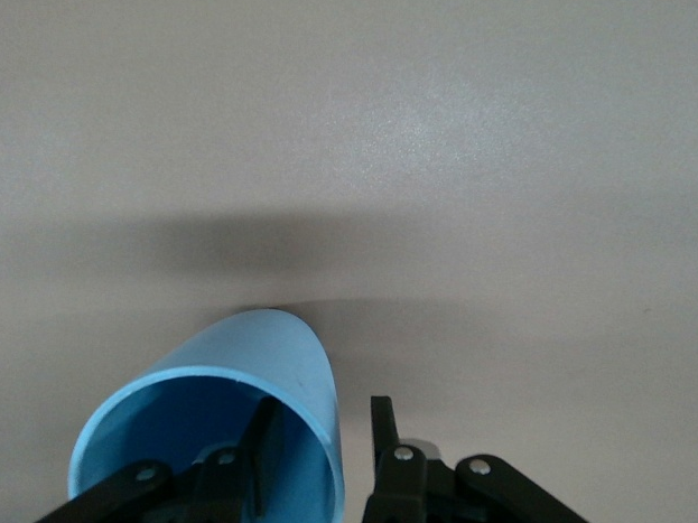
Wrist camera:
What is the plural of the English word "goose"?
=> geese
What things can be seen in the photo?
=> a blue cup, black gripper fingers, a pale surface
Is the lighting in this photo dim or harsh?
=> dim
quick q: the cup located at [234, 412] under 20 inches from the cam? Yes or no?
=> yes
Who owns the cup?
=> The photo can't tell us who owns the cup.
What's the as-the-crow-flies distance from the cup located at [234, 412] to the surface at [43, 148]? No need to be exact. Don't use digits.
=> six inches
